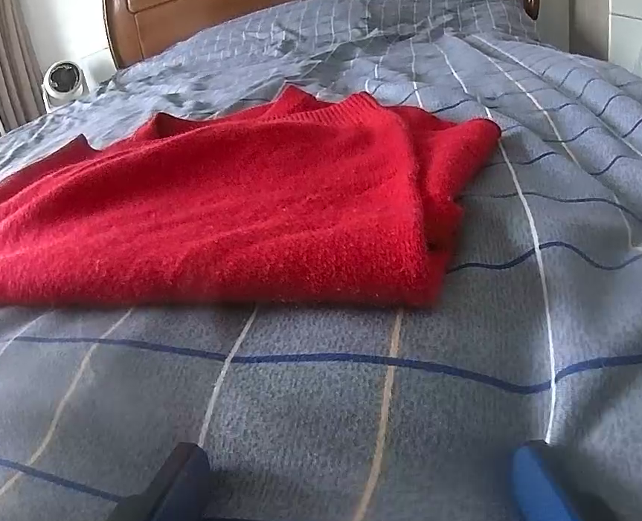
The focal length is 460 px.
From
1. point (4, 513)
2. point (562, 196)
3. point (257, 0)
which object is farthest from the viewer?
point (257, 0)

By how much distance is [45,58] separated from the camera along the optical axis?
2.067 metres

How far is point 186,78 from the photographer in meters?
1.002

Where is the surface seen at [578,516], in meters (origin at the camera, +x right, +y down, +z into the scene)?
(0.045, 0.044, 0.062)

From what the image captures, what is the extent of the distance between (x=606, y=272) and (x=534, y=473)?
86 mm

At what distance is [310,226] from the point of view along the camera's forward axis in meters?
0.170

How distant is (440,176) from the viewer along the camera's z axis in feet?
0.641

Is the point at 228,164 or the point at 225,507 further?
the point at 228,164

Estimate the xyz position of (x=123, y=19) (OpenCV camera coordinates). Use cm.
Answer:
(-92.0, -114.6, 179.1)

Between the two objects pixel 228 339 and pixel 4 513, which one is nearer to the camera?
pixel 4 513

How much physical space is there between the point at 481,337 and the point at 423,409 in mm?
28

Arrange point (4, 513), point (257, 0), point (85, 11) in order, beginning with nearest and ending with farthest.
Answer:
point (4, 513), point (257, 0), point (85, 11)

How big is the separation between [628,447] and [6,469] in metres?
0.160

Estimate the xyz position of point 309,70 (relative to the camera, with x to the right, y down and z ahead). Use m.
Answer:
(-0.020, -0.264, 0.601)

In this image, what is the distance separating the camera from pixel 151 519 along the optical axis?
7.0 centimetres

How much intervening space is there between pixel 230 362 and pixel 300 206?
3.18 inches

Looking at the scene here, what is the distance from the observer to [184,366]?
0.129 metres

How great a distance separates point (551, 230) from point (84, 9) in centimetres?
254.4

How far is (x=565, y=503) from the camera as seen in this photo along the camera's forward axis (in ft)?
0.217

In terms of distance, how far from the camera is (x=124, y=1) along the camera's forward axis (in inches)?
68.74

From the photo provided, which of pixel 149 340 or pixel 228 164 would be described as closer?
pixel 149 340

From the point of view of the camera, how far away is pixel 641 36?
1.127 metres

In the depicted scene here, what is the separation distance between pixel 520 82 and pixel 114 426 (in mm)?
428
